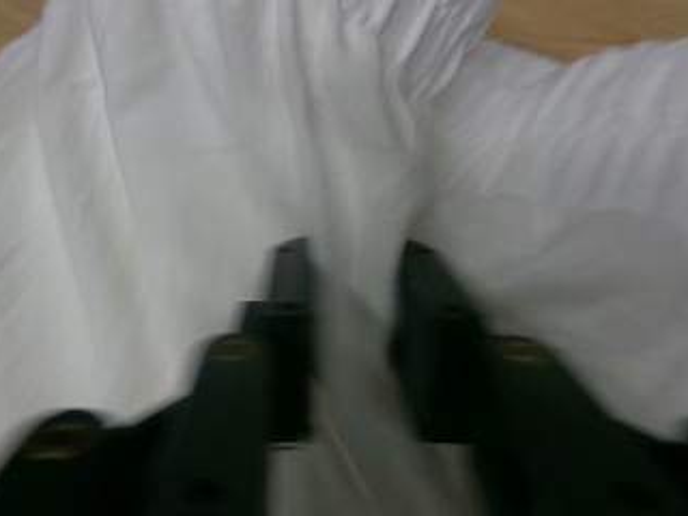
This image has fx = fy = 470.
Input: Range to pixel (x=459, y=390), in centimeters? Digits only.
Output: 7.5
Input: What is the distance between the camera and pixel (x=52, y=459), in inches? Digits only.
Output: 2.0
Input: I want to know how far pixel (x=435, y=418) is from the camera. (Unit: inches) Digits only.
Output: 2.9
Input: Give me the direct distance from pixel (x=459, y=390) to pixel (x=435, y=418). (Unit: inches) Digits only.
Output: 0.2
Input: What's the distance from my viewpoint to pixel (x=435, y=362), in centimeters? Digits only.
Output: 7.4
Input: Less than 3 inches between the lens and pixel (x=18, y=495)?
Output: Yes
